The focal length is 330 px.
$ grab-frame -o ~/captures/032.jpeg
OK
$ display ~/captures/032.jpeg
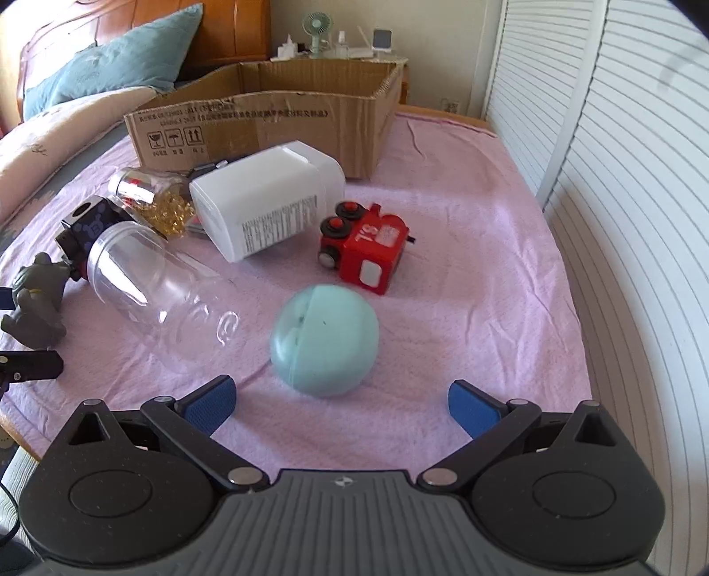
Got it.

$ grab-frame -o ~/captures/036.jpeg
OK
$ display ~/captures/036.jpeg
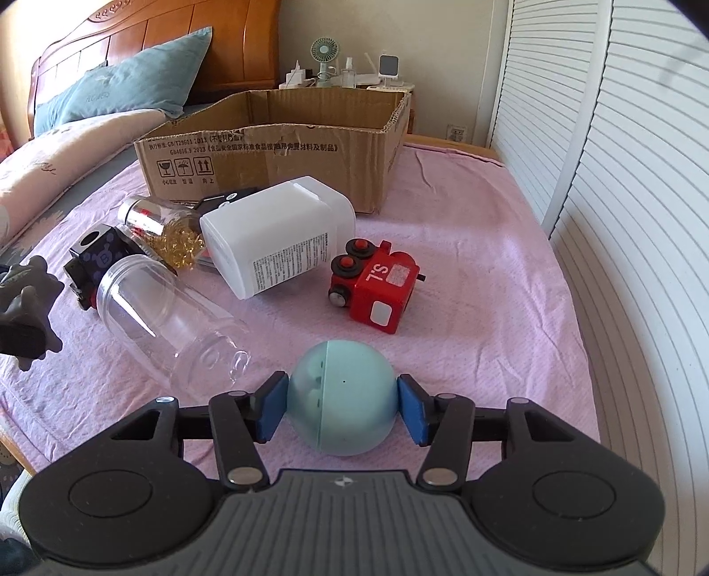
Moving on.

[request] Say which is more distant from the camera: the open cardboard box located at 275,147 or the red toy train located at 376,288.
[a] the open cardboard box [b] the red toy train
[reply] a
